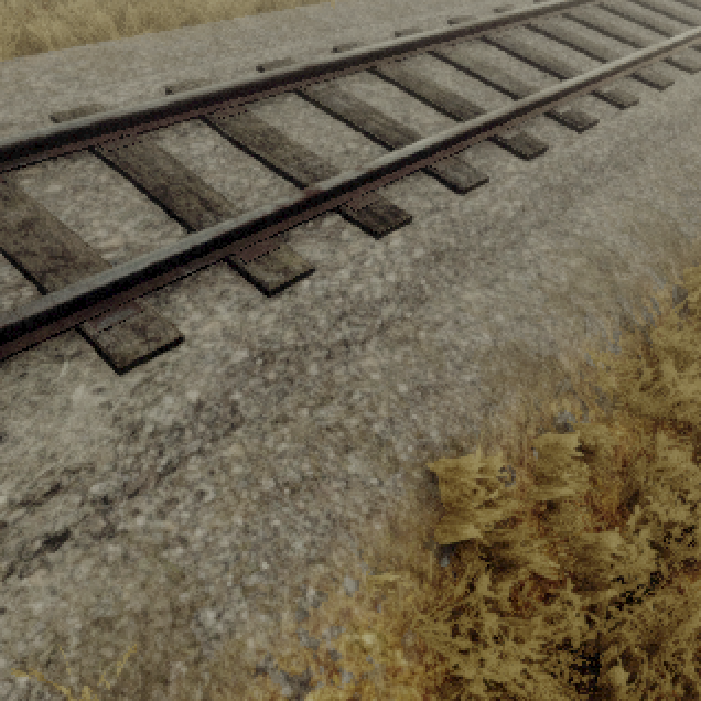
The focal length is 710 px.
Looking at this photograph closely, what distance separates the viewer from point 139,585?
10.8 ft

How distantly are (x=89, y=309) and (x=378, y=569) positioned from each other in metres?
2.08

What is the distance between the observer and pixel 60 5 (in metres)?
7.65

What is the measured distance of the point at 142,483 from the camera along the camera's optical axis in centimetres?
359

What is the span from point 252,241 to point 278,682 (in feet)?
8.40

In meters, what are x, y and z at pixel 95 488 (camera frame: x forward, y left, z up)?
(3.50, 1.16, -0.61)

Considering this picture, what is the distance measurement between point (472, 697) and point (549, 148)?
4806 mm

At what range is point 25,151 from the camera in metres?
4.90

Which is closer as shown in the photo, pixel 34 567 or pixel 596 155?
pixel 34 567

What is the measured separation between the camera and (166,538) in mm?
3438

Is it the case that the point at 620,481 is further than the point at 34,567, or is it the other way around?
the point at 620,481

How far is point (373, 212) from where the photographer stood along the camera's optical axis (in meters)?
5.08

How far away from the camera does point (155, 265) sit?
164 inches

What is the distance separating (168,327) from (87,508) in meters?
1.05

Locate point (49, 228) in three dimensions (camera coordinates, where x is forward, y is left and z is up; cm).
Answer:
(449, 184, 78)

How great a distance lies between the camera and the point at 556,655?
144 inches

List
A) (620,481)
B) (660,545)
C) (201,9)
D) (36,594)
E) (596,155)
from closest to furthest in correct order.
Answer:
(36,594), (660,545), (620,481), (596,155), (201,9)

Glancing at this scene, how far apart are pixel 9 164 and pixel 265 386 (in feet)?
8.04

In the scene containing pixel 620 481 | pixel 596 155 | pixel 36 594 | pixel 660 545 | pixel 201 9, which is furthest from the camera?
pixel 201 9

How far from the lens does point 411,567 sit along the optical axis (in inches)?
145

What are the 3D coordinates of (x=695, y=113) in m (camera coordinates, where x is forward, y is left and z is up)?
(7.63, -4.04, 2.77)

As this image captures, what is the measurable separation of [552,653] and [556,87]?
5320mm

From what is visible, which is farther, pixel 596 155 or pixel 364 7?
pixel 364 7
